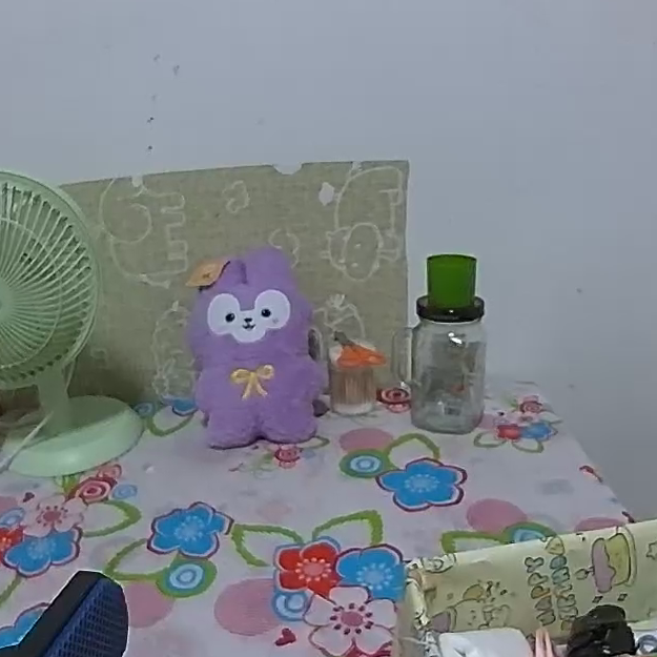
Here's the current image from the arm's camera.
Q: Using screen coordinates where y increases downward, is the dy needed to move a cursor from the green lid at (448, 269) to the purple plush toy at (261, 383) negative or positive?
A: positive
Q: After the wrist spins the camera half a turn around its viewing axis, where would the green lid at (448, 269) be relative to the purple plush toy at (261, 383): right or left?
A: left
Q: Mirror the photo across its vertical centre line. From the purple plush toy at (261, 383), which way is the green lid at (448, 269) now, left or right?
A: left
